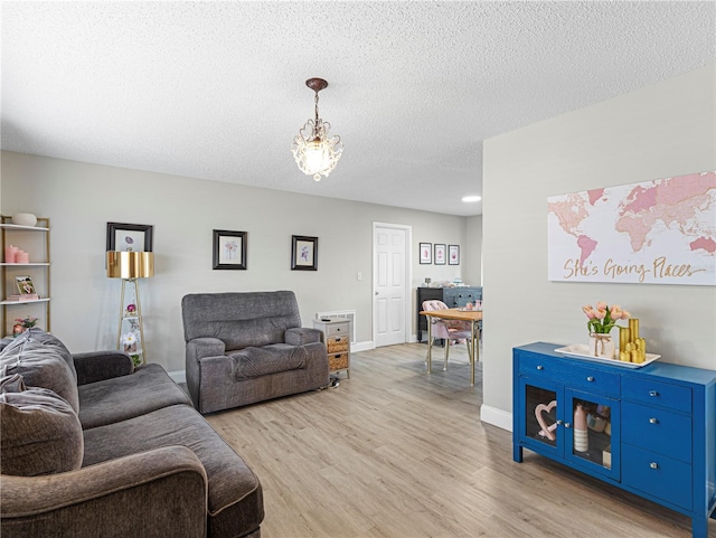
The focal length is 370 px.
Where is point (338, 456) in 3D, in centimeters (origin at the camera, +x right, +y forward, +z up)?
(-13, 253, -130)

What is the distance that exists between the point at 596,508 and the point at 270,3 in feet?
9.63

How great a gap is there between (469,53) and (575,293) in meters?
1.72

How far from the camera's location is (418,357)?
5.49m

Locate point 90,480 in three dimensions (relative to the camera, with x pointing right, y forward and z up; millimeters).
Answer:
(-819, 1121, -647)

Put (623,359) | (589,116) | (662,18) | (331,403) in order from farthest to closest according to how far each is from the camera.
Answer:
(331,403) → (589,116) → (623,359) → (662,18)

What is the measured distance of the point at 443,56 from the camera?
6.32 feet

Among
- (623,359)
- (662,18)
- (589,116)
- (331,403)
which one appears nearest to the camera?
(662,18)

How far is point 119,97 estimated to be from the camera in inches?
93.1

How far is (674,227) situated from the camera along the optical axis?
6.88 ft

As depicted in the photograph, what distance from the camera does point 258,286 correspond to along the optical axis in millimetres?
4867

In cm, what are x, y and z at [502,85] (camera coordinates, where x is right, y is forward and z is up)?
(88, 224, 112)

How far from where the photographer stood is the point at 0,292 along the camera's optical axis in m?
3.29

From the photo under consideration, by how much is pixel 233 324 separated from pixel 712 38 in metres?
4.22

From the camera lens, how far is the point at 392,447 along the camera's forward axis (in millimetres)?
2654

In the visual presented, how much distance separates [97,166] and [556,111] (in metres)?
4.29

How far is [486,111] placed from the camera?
102 inches

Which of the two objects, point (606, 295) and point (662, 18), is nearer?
point (662, 18)

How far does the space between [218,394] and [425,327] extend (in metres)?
4.14

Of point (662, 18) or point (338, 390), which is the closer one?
point (662, 18)

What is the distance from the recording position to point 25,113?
102 inches

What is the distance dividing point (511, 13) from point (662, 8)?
0.64m

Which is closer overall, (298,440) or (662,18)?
(662,18)
